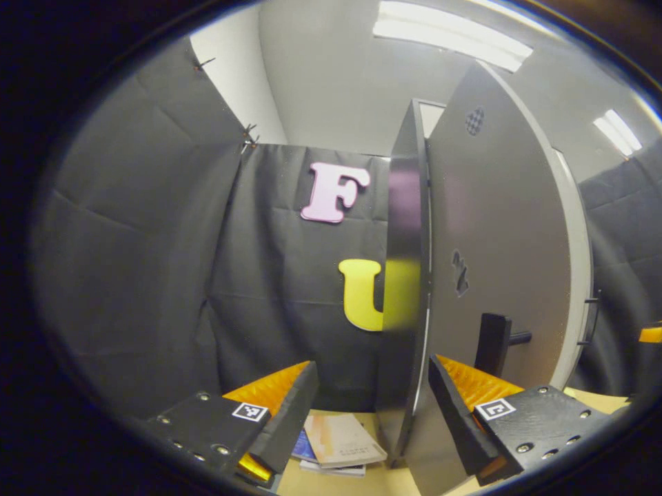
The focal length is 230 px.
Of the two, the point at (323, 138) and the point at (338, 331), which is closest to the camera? the point at (338, 331)
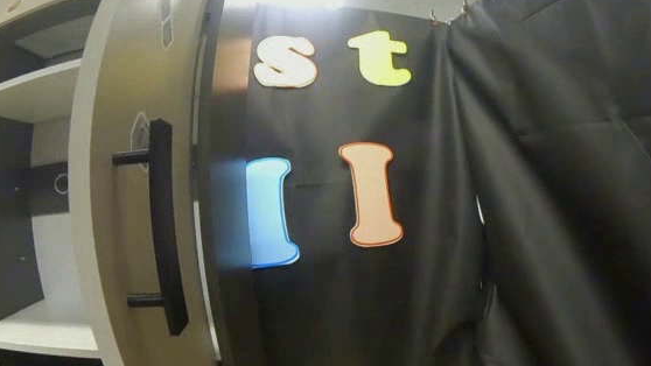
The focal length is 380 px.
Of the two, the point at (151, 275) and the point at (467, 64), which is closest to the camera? the point at (151, 275)
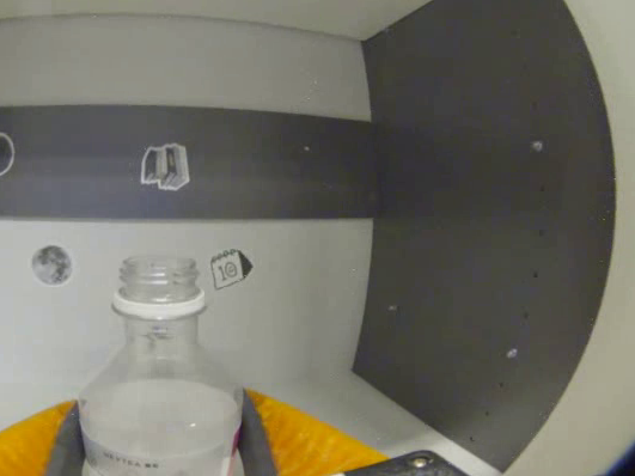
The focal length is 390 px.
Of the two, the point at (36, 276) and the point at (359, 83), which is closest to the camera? the point at (36, 276)
